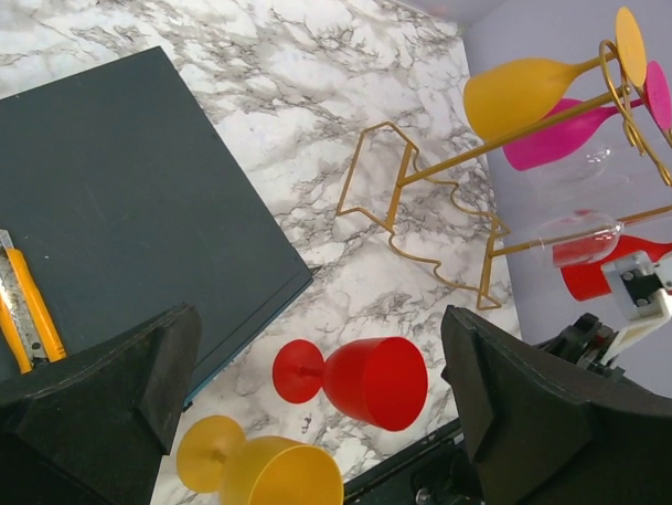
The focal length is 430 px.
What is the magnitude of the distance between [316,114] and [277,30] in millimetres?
120

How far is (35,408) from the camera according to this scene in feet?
0.23

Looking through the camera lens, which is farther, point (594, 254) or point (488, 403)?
point (594, 254)

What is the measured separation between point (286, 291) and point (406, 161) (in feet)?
0.93

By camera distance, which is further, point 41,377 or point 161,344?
point 161,344

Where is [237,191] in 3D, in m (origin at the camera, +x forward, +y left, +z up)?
(0.458, 0.104, 0.064)

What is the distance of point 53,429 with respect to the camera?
0.07 m

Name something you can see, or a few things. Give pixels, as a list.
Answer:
- wine glass rack (397, 190)

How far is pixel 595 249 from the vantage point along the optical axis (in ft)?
1.76

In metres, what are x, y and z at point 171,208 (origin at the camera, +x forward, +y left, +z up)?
(0.412, 0.156, 0.042)

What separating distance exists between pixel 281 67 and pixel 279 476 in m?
0.49

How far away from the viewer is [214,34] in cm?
52.2

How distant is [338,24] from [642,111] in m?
0.47

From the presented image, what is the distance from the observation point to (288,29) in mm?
596

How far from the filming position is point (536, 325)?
0.84 metres

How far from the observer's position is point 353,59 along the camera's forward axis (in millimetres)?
668

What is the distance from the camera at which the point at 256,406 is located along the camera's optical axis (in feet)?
1.57

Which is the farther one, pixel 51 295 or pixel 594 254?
pixel 594 254
